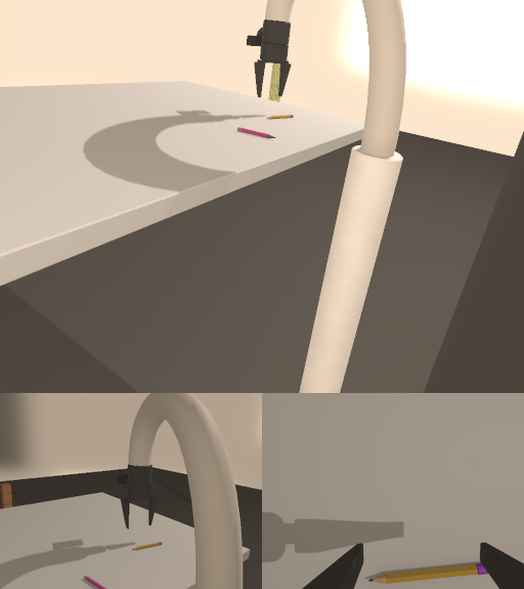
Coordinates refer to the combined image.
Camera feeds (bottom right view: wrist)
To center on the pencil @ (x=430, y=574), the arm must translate right.
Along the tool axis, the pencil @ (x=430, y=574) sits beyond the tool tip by 0.039 meters.
